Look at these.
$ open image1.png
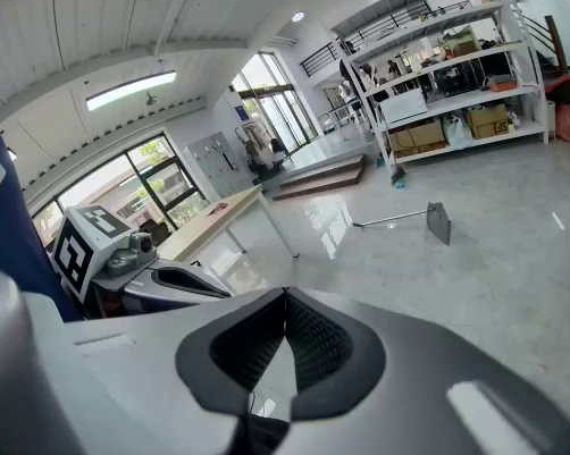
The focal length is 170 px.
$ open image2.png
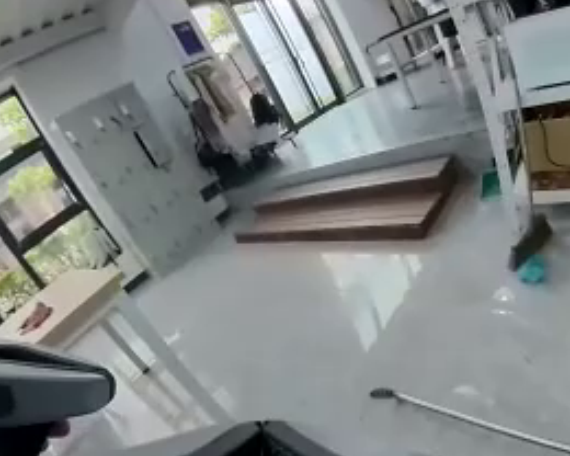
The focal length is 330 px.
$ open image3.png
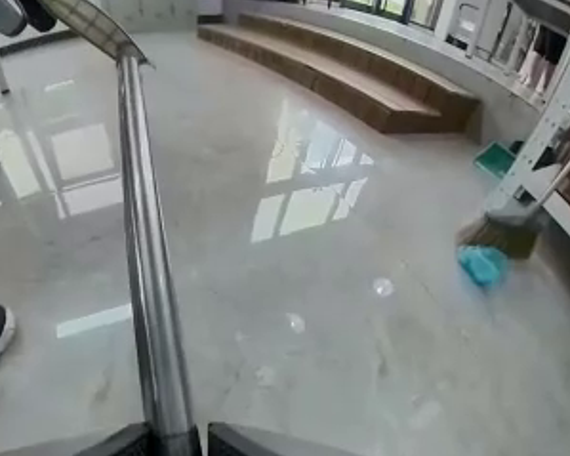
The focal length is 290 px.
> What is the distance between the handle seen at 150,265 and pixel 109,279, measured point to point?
Roughly 0.39 m.
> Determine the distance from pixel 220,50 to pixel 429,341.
Roughly 1.98 m.
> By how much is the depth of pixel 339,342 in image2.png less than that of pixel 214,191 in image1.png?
2.12 m.
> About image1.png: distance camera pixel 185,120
Roughly 3.31 m.
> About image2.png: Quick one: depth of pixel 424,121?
Roughly 2.51 m.
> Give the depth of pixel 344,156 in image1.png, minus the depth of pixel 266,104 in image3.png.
1.52 m.
